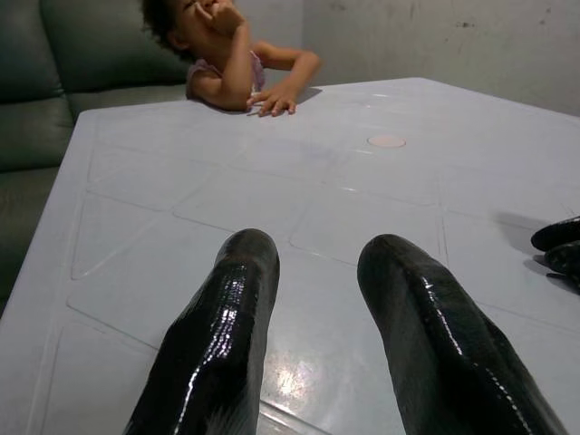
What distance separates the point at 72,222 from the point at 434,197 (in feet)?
1.034

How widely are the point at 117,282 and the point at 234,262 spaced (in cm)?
19.2

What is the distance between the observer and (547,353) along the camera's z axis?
0.592 ft

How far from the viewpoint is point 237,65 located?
0.676m

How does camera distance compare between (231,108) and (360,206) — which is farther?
(231,108)

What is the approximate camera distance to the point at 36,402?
159 millimetres

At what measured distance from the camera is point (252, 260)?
0.076 meters

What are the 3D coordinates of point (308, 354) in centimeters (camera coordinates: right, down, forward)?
(0.6, 6.9, 18.4)

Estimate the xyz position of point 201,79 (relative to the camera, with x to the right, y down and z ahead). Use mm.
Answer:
(-192, -282, 750)

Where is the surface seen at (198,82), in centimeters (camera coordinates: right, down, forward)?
(-19.8, -27.7, 75.1)

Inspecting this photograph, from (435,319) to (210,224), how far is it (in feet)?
0.831

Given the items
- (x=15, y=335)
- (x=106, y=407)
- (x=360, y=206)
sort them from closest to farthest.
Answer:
(x=106, y=407) < (x=15, y=335) < (x=360, y=206)

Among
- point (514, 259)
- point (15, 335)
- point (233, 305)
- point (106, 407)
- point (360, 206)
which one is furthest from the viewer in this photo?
point (360, 206)

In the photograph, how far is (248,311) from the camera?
2.52 inches

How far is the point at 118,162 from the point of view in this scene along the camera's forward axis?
0.425 m

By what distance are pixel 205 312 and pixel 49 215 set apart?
320mm

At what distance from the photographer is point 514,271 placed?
23.8 centimetres

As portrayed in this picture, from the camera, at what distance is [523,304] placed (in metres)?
0.212

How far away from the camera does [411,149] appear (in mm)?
457

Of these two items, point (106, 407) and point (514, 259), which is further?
point (514, 259)

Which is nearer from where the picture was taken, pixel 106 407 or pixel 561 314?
pixel 106 407

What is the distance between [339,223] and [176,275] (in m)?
0.131

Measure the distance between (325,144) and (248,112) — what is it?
0.745ft
